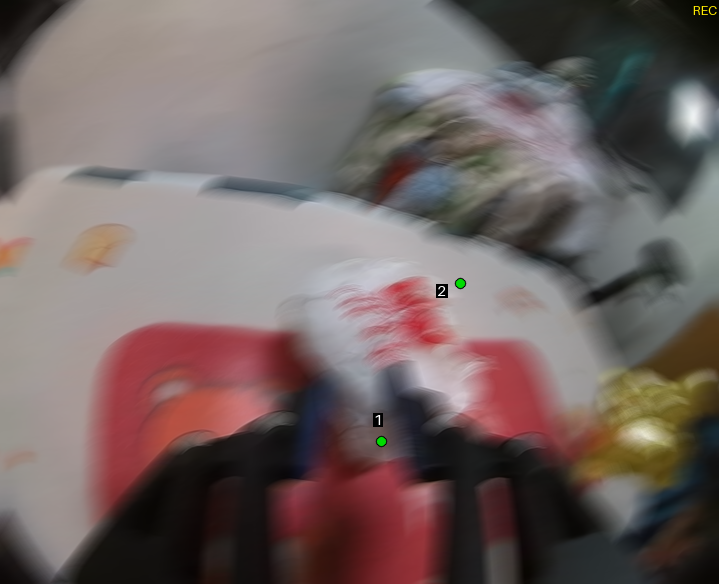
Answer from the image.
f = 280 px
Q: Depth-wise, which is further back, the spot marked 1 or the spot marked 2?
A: spot marked 2
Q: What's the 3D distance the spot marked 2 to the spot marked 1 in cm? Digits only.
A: 22.3
